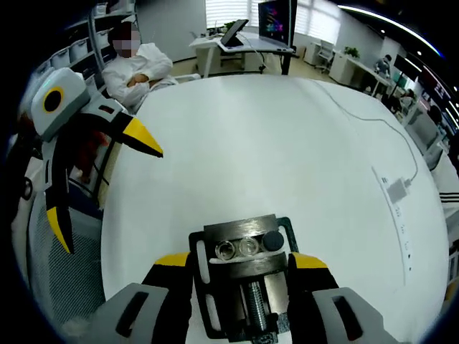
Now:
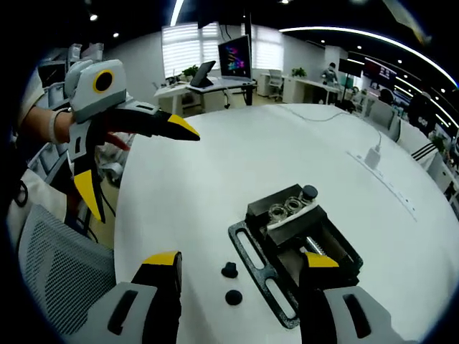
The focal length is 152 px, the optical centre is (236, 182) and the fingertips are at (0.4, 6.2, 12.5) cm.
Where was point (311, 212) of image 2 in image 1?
[265, 262]
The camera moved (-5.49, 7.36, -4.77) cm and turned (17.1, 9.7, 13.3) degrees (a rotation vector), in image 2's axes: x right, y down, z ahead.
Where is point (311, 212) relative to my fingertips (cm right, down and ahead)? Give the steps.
In image 1: (265, 262)
Lens distortion: noticeable, but triangulation still works here
With the camera's turn undone = (265, 262) rotated by (-17.1, -9.7, -13.3) degrees = (269, 320)
Disparity in y = 320 - 212 = 108 px
Pixels from centre = 320 - 182 = 138 px
Depth = (focal length * move down - pixels from centre * move ahead) / disparity = (152 * 7.36 - 138 * (-4.77)) / 108 = (1118.72 - (-658.26)) / 108 = 1776.98 / 108 = 16.5 cm
Right of the camera: about 9.0 cm
Down from the camera: about 3.6 cm
From the fingertips = (right, down, depth) - fingertips = (9.0, 3.6, 16.5) - (0.4, 6.2, 12.5) = (8.6, -2.6, 4.0) cm
Between the fingers? no
